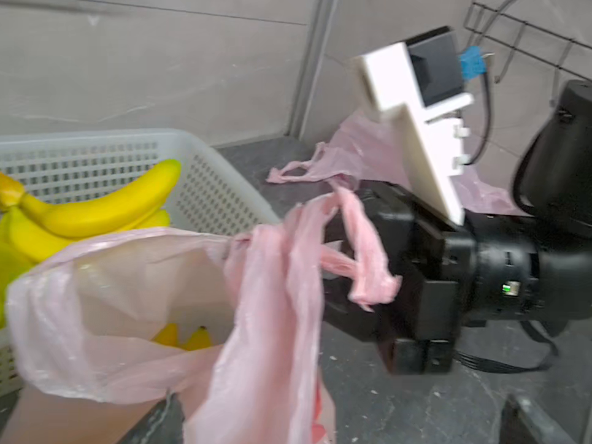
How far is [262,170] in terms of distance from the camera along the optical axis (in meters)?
0.77

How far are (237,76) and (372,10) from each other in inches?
11.75

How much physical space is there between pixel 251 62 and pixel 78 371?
71.4 cm

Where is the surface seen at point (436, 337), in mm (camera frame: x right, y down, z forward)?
(63, 47, 179)

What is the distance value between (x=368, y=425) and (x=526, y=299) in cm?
26.7

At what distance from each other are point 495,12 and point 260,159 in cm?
48.5

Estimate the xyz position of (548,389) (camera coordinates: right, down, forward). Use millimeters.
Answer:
(325, 200, 509)

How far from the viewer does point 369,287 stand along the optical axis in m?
0.18

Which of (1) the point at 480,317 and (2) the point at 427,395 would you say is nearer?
(1) the point at 480,317

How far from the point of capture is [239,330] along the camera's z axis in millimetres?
171

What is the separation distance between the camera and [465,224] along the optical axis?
21.0cm

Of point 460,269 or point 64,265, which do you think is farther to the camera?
point 64,265

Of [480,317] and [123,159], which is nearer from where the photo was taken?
[480,317]

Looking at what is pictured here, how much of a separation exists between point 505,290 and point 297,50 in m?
0.79

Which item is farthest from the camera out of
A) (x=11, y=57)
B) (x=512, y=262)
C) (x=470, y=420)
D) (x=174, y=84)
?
(x=174, y=84)

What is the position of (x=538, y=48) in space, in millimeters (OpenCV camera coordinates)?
(392, -262, 606)

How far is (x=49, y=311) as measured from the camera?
0.645ft

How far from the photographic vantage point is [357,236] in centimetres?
17.9

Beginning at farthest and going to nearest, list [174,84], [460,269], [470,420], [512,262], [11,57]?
[174,84], [11,57], [470,420], [512,262], [460,269]

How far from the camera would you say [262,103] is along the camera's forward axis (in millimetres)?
893

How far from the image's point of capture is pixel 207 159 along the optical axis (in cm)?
55.5

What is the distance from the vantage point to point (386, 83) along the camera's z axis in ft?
0.58

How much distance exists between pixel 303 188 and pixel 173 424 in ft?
2.19
